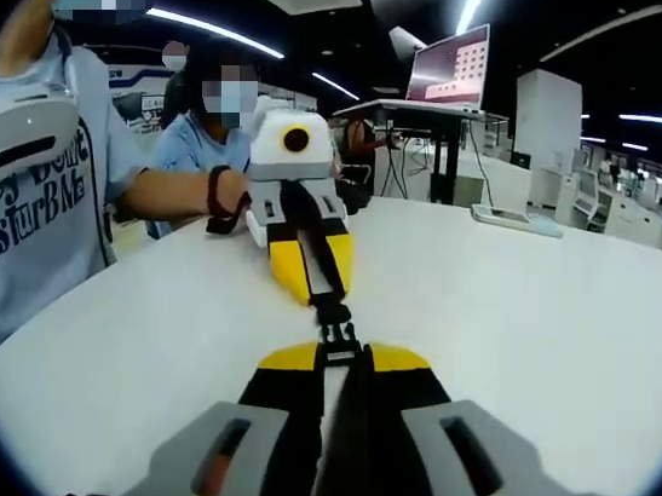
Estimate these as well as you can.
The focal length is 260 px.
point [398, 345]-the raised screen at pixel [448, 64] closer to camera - Point [398, 345]
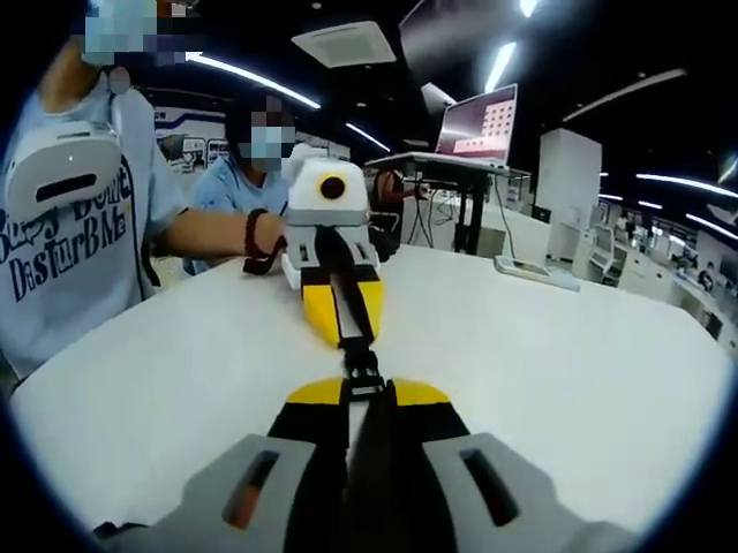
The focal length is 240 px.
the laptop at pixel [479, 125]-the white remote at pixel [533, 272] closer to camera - The white remote
